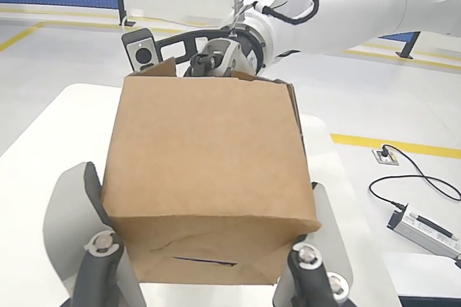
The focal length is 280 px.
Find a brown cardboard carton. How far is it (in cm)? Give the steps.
Location: (207, 192)
Edge pixels: (104, 178), (309, 181)
Apparent size = sqrt((309 - 104)^2 + (181 - 178)^2) = 205 px
True size ≈ 7.6 cm
Distance = focal length * true size / apparent size = 280 * 7.6 / 205 = 10.4 cm
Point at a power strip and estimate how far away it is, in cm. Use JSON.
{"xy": [407, 222], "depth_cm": 113.9}
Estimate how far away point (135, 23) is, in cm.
277.4
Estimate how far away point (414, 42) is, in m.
2.698
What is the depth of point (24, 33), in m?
2.509
